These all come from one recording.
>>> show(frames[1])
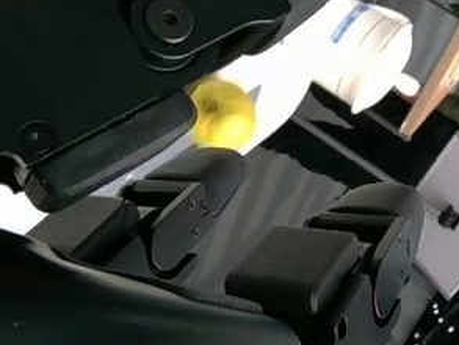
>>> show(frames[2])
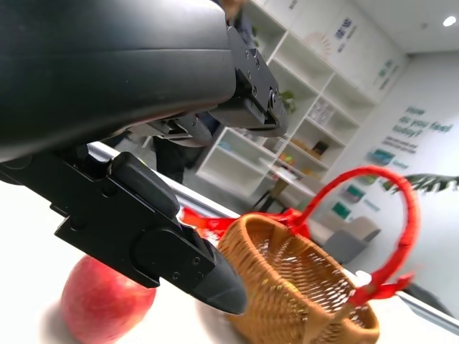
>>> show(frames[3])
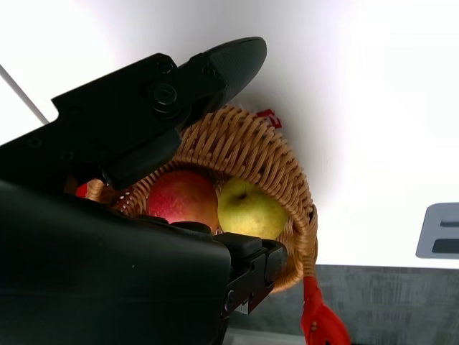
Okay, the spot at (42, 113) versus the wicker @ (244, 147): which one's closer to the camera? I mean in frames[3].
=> The wicker @ (244, 147), by the look of it.
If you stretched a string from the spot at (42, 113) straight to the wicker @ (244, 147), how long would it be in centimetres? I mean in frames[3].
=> 22.9 cm or so.
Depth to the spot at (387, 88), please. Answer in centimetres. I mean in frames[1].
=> That's 56.6 cm.
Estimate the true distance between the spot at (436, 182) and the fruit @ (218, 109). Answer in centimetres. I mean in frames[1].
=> It comes to 126.2 cm.
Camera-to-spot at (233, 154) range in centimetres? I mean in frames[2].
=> The spot at (233, 154) sits about 391.6 cm away.
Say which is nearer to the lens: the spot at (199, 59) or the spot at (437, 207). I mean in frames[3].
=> the spot at (199, 59)
